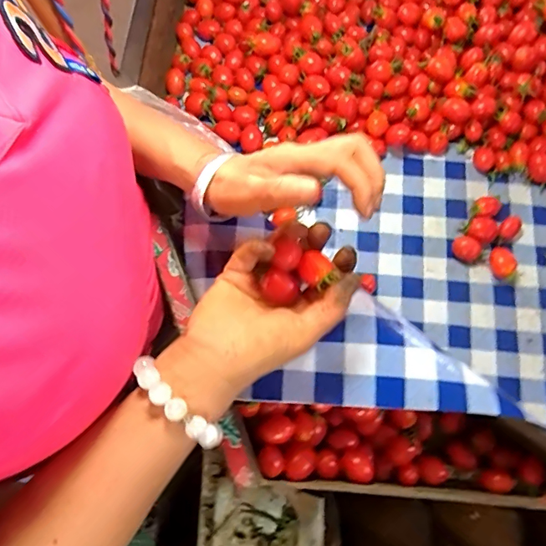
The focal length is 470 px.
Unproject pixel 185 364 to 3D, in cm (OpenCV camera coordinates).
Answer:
(-5.9, 6.2, 31.7)

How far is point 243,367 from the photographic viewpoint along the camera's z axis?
0.312 meters

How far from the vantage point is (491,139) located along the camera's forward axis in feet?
1.786

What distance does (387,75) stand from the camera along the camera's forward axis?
55.0 centimetres

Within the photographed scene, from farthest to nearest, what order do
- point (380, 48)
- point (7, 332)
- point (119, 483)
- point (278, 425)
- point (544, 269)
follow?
point (380, 48), point (544, 269), point (278, 425), point (119, 483), point (7, 332)

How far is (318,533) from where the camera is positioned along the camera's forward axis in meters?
0.379

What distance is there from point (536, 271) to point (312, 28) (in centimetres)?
38.7

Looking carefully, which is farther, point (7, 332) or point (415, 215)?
point (415, 215)

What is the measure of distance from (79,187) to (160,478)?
18.8 cm

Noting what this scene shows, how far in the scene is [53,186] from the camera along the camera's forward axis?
0.842 feet

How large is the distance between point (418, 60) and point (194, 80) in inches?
10.59

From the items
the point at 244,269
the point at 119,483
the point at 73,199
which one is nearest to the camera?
the point at 73,199

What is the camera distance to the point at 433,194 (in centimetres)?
53.8

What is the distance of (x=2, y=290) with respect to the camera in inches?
8.73

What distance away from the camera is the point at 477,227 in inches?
19.75

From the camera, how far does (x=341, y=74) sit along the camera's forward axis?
0.534 meters

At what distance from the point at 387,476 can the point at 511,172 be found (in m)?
0.365

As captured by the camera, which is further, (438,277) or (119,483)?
(438,277)

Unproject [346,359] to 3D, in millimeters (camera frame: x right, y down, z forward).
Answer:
(60, 70, 379)

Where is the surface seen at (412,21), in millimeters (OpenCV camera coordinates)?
(173, -311, 580)

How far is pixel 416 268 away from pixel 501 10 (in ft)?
1.160

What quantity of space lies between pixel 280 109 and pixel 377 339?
0.309m

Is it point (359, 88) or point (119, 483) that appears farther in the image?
point (359, 88)
